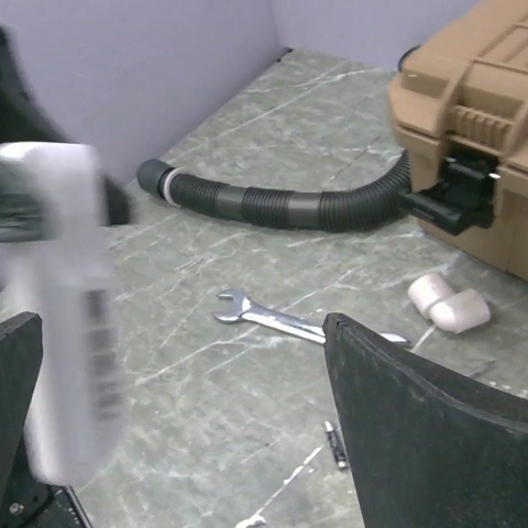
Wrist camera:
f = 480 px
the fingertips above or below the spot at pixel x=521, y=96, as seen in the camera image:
below
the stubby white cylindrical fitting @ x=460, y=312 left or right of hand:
right
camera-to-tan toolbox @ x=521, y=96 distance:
32.1 centimetres
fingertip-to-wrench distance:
40.6 centimetres
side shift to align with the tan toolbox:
right by 22.5 centimetres
